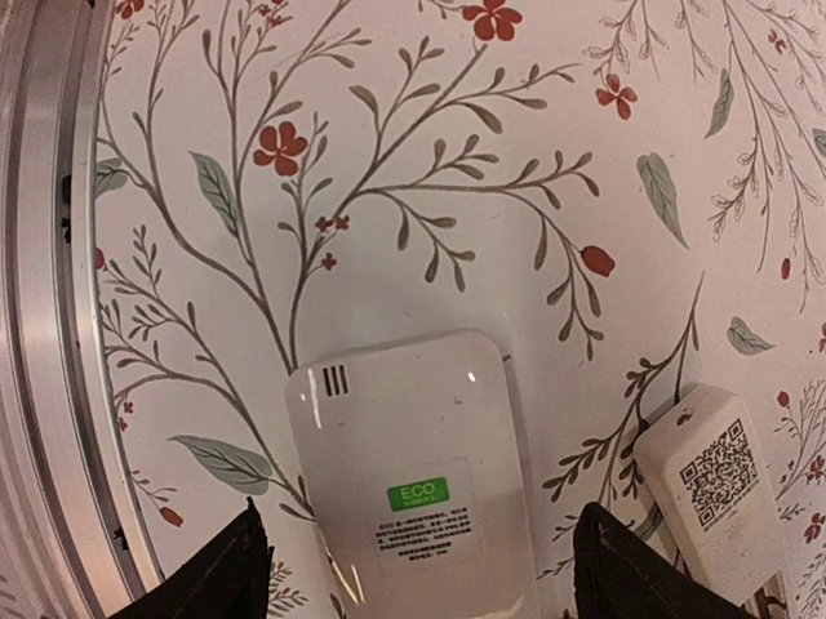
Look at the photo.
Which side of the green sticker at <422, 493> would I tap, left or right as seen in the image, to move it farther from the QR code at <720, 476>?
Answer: right
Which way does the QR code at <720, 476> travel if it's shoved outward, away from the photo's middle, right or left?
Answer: right
